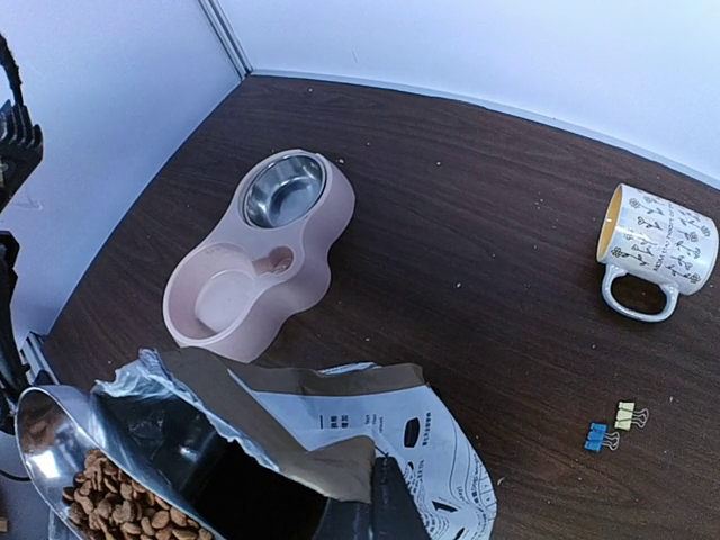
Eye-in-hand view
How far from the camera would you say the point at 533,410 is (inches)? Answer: 12.7 in.
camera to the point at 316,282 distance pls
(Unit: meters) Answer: Roughly 0.420 m from the viewpoint.
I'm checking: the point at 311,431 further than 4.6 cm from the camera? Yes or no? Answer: Yes
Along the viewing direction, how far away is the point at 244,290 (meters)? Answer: The camera is 0.448 m from the point at 244,290.
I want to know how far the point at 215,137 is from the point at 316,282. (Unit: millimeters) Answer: Around 409 mm.
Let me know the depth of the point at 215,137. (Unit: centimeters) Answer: It's roughly 64.4 cm from the lens.
